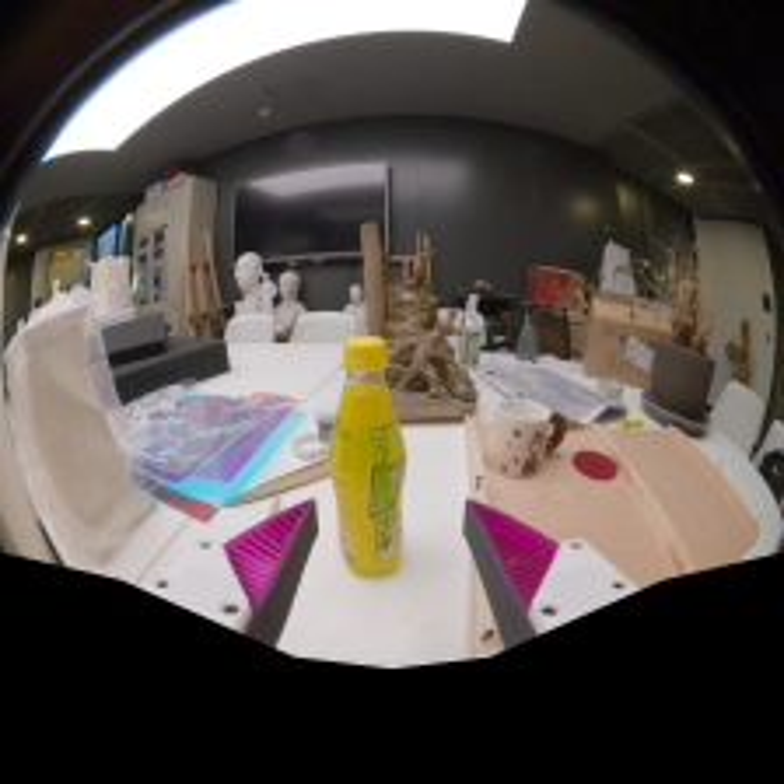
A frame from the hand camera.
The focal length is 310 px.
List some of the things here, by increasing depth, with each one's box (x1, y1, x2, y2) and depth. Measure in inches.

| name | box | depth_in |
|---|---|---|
| yellow bottle | [329, 336, 406, 574] | 8.4 |
| colorful iridescent sheet | [133, 392, 304, 518] | 15.3 |
| white patterned mug | [486, 399, 567, 480] | 15.3 |
| red round coaster | [574, 452, 620, 480] | 16.8 |
| wooden board | [392, 388, 476, 424] | 22.7 |
| black box | [112, 336, 231, 402] | 28.9 |
| clear pump bottle | [514, 301, 539, 360] | 39.9 |
| white bust sculpture | [234, 252, 262, 315] | 86.6 |
| black television | [234, 164, 388, 262] | 88.7 |
| white bust sculpture | [259, 273, 276, 315] | 91.6 |
| white bust sculpture | [273, 270, 308, 340] | 95.0 |

